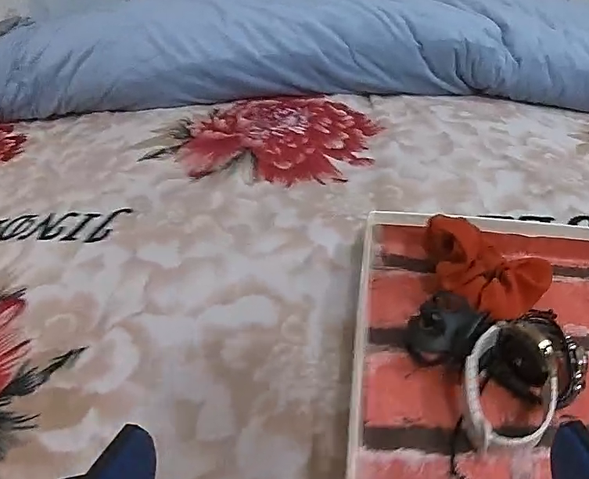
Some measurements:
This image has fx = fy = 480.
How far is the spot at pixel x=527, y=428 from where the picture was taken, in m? 0.238 m.
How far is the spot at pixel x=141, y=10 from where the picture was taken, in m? 0.769 m.
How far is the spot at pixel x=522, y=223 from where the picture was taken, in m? 0.356 m.
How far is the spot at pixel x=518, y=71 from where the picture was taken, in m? 0.642 m.
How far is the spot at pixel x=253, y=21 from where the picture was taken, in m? 0.708 m.
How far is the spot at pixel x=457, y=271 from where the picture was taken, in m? 0.306 m.
